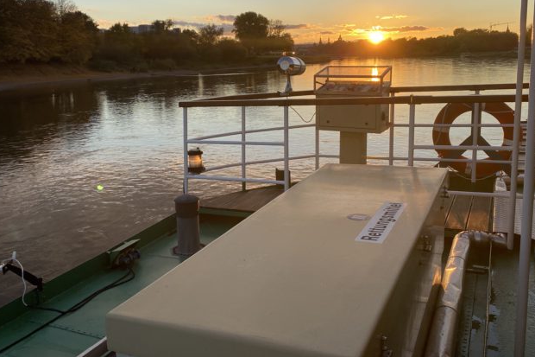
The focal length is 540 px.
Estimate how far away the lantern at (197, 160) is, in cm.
697.3
